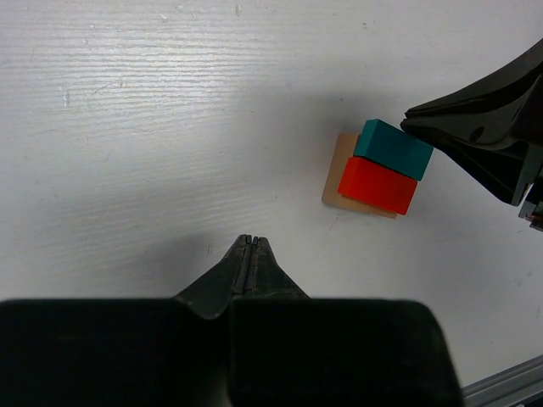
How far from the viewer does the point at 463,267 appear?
0.999ft

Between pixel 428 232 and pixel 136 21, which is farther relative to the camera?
pixel 428 232

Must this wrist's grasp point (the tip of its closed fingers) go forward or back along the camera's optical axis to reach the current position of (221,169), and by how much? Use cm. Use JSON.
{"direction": "forward", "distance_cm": 6.8}

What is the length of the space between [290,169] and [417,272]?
153 millimetres

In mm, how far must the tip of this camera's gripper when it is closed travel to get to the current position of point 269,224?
87

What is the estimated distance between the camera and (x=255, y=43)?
0.21 metres

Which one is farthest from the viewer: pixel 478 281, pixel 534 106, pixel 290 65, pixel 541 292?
pixel 541 292

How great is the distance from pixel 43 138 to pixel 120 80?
0.05 meters

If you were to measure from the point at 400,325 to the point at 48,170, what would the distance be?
0.21 meters

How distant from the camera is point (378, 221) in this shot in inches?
10.42

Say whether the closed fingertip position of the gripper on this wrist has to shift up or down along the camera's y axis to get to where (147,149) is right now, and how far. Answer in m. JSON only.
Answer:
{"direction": "up", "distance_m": 0.051}

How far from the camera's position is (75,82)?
0.601 feet

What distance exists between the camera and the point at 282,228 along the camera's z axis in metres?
0.24

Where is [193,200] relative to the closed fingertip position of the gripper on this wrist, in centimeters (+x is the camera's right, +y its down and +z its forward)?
(-4.1, -2.1, 6.6)

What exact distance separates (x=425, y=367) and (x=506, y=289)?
0.38 m

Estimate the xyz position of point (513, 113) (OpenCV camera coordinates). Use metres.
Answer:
(0.091, -0.034, 0.120)

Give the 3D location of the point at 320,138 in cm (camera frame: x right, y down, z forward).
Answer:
(3.9, -4.8, 23.6)

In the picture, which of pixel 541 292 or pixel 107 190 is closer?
pixel 107 190

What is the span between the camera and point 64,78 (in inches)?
7.13

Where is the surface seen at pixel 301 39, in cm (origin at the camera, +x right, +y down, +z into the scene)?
(2.4, -11.0, 21.8)

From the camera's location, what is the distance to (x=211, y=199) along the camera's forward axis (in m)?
0.22

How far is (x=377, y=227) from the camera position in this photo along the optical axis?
0.27 metres

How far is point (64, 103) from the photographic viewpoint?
18.3 centimetres

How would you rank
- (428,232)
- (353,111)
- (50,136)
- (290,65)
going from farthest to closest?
(428,232), (353,111), (290,65), (50,136)

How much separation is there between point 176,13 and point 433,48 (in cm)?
18.9

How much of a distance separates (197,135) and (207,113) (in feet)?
0.05
